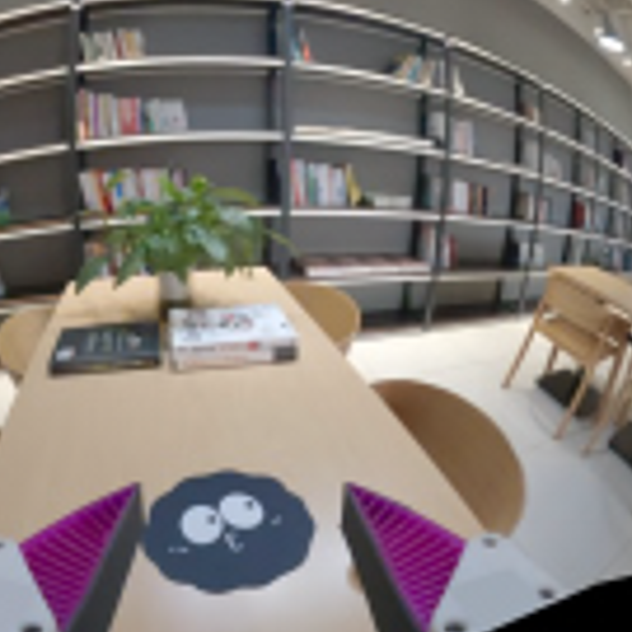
The light wooden table seen at [180, 418] is less than 100cm from camera, true? -> Yes
Where in the image do you see a potted plant, and how far from the camera (in centimeters)? -> [184, 241], 87.7cm
Point to a dark cloud-shaped mouse mat, then give the depth in centimeters. -> [231, 531], 45.9cm
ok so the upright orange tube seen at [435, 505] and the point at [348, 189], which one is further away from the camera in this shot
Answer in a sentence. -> This image doesn't seem to have an upright orange tube in it.
How far is the point at [503, 489] from where the picture was taken? Answer in a sentence. -> The depth is 64.2cm.
